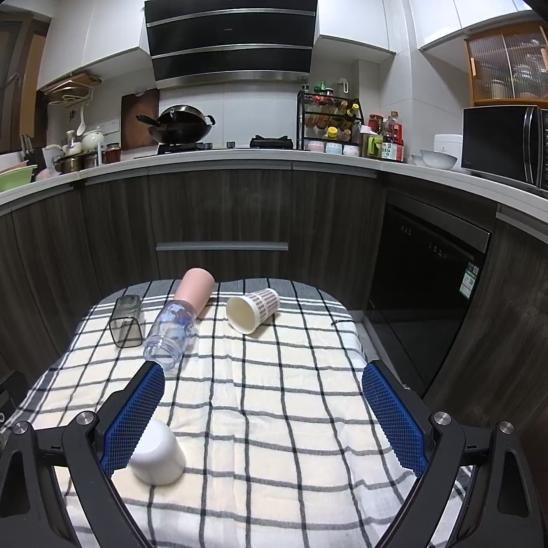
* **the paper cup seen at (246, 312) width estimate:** 59 millimeters.
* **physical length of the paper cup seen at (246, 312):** 101 millimeters.
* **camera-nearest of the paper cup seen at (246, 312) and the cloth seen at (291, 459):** The cloth.
